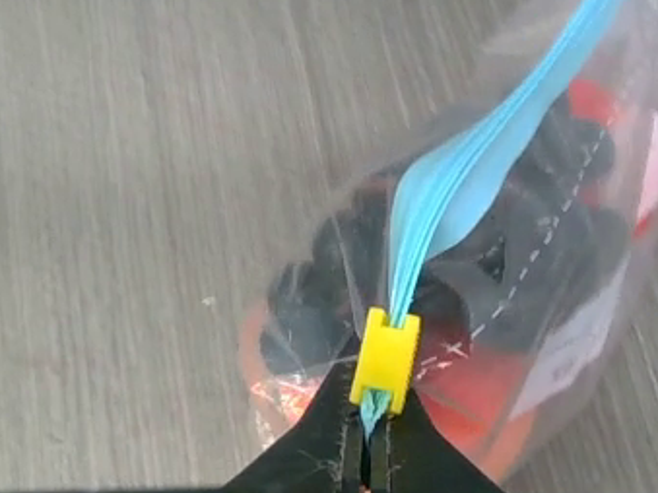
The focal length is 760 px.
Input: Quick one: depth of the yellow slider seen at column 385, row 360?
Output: 0.116 metres
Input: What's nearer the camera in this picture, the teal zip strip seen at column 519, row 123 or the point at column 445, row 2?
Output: the teal zip strip seen at column 519, row 123
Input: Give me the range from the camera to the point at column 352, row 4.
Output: 0.327 metres
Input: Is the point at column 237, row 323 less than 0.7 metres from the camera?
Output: yep
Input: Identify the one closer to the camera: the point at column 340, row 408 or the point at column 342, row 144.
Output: the point at column 340, row 408
